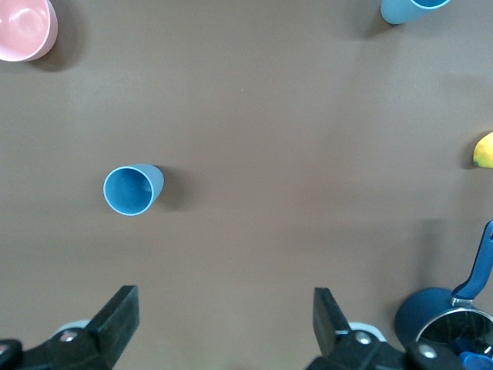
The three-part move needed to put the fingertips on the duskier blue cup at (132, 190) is 19.3 centimetres to the left, 0.9 centimetres up and 37.1 centimetres forward.
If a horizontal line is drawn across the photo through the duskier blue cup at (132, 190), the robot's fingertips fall below it.
